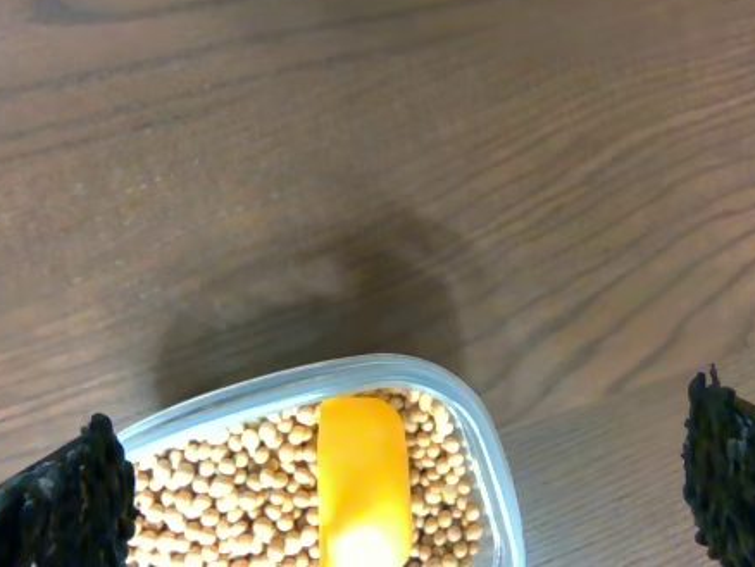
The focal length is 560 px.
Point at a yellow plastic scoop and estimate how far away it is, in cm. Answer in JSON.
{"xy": [366, 540], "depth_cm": 18.1}
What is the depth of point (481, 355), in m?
0.281
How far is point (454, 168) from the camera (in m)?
0.277
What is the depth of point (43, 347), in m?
0.261
